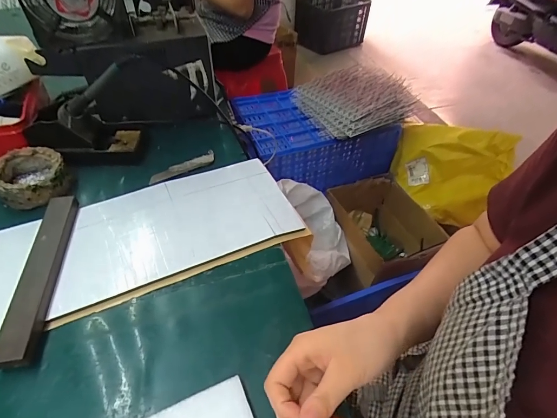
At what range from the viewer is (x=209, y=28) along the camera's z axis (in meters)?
1.137

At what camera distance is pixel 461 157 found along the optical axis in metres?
1.133

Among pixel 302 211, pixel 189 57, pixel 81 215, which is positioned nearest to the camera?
pixel 81 215

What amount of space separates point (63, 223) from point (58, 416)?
218mm

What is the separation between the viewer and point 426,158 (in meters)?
1.155

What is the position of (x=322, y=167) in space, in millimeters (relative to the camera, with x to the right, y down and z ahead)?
(154, -144, 1186)

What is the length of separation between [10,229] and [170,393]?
288 mm

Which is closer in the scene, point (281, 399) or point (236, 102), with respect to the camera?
point (281, 399)

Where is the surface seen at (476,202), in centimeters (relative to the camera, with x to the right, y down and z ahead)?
(66.6, -2.2, 113.6)

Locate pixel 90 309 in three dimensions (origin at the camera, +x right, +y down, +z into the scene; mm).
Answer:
(-195, 105, 350)

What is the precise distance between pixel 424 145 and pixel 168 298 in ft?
3.431

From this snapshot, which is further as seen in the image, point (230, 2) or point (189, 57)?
point (230, 2)

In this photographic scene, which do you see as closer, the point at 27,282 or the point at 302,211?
the point at 27,282

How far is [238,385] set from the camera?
0.295 m

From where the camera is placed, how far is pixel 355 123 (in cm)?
107.8

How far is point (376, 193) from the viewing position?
3.999 feet

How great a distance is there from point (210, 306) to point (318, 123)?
908 millimetres

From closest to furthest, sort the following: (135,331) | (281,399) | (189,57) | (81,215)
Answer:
(281,399) → (135,331) → (81,215) → (189,57)

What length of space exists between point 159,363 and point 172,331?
0.106 ft

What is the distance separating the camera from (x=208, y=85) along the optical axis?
0.554m

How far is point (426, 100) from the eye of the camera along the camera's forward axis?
2341 millimetres

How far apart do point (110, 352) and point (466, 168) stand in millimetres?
1164

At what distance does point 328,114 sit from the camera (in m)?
1.144
